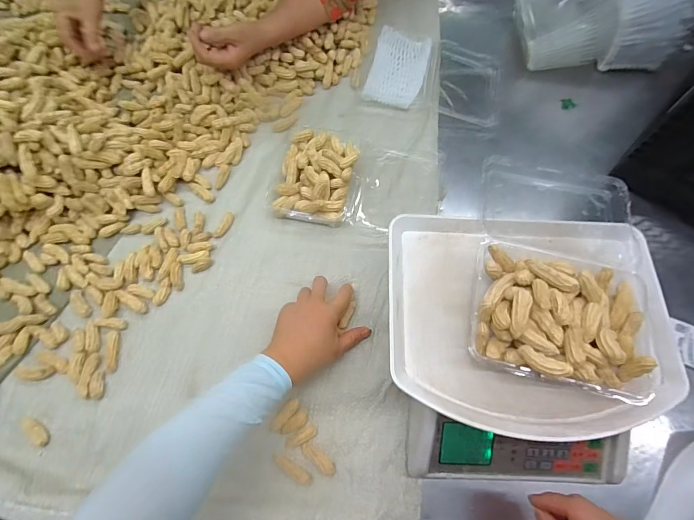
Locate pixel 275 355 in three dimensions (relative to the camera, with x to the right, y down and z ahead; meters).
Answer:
(-0.082, 0.109, 0.419)

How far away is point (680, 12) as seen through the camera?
0.592 metres

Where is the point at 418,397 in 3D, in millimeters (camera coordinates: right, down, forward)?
(69, 132, 354)

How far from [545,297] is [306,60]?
0.577 meters

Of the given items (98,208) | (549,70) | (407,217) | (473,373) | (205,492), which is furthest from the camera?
(549,70)

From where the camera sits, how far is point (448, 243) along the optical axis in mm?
430

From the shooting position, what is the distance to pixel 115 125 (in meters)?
0.600

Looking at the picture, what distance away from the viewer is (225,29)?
1.895ft

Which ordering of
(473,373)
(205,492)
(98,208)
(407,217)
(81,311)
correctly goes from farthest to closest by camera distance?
1. (98,208)
2. (81,311)
3. (407,217)
4. (473,373)
5. (205,492)

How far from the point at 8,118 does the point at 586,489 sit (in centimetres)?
88.2

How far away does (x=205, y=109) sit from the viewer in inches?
24.87

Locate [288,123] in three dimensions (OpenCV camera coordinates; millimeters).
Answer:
(-101, -237, 640)

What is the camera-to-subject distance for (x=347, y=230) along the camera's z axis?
22.14 inches

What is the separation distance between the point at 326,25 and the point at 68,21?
426 millimetres

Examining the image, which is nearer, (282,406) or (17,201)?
(282,406)

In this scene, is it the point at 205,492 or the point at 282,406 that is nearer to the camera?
the point at 205,492

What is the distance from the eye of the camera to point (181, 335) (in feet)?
1.651

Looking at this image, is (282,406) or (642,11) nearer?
(282,406)

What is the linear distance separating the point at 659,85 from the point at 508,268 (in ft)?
1.990

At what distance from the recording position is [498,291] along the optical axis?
0.369 m

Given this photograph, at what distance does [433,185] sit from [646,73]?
1.586 feet

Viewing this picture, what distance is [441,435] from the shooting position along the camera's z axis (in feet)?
1.313

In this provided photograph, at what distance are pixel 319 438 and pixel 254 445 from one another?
0.269ft
